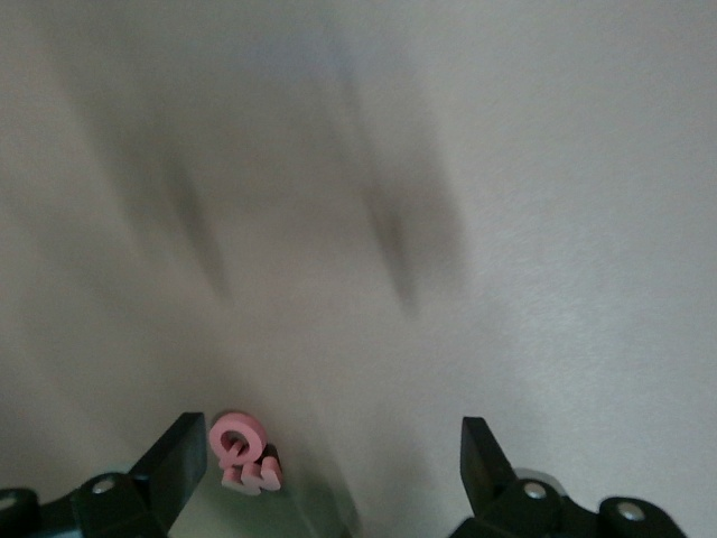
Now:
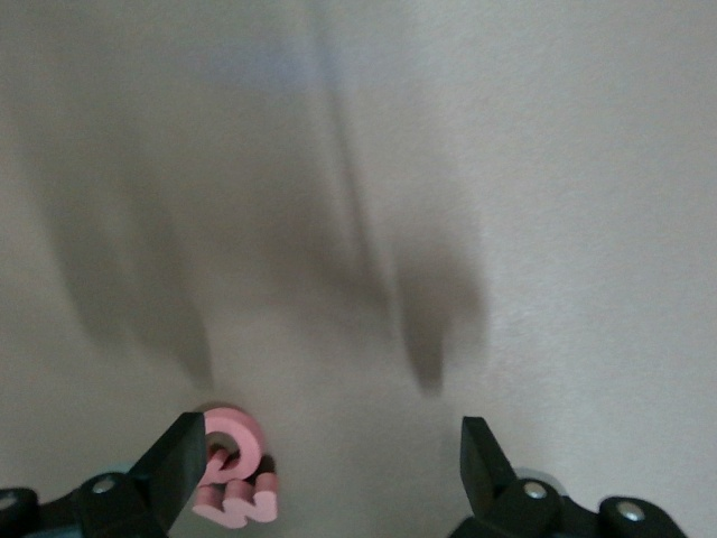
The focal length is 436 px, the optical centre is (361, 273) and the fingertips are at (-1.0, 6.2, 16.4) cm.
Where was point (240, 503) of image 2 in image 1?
[253, 478]
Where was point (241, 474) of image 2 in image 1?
[252, 458]
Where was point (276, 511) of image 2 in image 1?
[279, 482]
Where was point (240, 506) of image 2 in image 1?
[253, 480]
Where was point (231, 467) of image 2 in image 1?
[244, 454]
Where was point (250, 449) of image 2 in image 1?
[255, 442]
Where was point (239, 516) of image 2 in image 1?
[254, 487]
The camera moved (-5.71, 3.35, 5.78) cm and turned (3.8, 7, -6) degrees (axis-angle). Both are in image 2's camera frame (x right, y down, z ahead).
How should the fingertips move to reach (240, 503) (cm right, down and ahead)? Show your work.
Same point in image 1: (253, 478)
Lens distortion: small
With the camera's turn undone = (253, 478) rotated by (-3.8, -7, 6) degrees = (165, 508)
Disparity in x = 165 - 240 = -75 px
Pixels from centre = 165 - 361 = -196 px
Depth = (focal length × move right - pixels from centre × move ahead) / disparity = (436 × (-5.71) - (-196) × 5.78) / (-75) = (-2489.56 - (-1132.88)) / (-75) = -1356.68 / (-75) = 18.1 cm
Right of the camera ≈ -5.1 cm
Down from the camera ≈ 9.7 cm
Offset = (right, down, depth) - fingertips = (-5.1, 9.7, 18.1) - (-1.0, 6.2, 16.4) = (-4.1, 3.5, 1.7) cm
Between the fingers? no
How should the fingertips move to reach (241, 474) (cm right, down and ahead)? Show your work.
Same point in image 1: (252, 458)
Lens distortion: small
With the camera's turn undone = (252, 458) rotated by (-3.8, -7, 6) degrees = (167, 486)
Disparity in x = 167 - 241 = -74 px
Pixels from centre = 167 - 361 = -194 px
Depth = (focal length × move right - pixels from centre × move ahead) / disparity = (436 × (-5.71) - (-194) × 5.78) / (-74) = (-2489.56 - (-1121.32)) / (-74) = -1368.24 / (-74) = 18.5 cm
Right of the camera = (x - centre x) × depth / focal length = (241 - 361) × 18.5 / 436 = -5.1 cm
Down from the camera = (y - centre y) × depth / focal length = (474 - 273) × 18.5 / 436 = 8.5 cm
Offset = (right, down, depth) - fingertips = (-5.1, 8.5, 18.5) - (-1.0, 6.2, 16.4) = (-4.1, 2.3, 2.1) cm
Between the fingers? no
